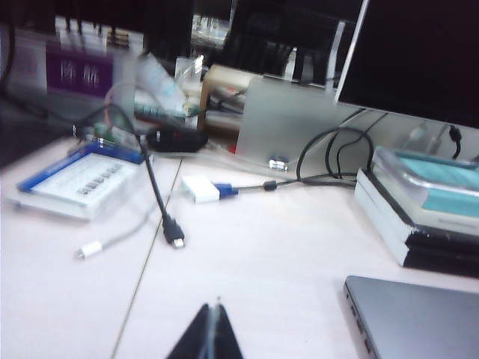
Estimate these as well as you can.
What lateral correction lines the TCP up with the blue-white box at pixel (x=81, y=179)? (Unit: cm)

left 20.5 centimetres

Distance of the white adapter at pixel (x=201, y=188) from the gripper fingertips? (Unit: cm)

41.2 centimetres

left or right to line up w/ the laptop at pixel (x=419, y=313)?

right

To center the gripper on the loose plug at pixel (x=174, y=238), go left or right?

left

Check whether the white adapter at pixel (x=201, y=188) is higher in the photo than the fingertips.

yes

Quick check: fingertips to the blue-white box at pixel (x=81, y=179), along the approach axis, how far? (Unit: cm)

31.8 centimetres

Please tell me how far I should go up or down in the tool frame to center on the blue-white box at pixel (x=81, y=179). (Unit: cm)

down 13.3 centimetres

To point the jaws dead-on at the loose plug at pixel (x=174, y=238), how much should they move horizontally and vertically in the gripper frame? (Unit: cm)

left 7.5 centimetres, then down 16.8 centimetres

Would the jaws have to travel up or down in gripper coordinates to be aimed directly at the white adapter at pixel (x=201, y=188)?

down

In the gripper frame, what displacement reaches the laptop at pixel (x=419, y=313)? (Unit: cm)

right 18.6 centimetres, then down 21.2 centimetres, then forward 17.8 centimetres

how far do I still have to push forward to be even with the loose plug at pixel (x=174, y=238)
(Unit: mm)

242 millimetres

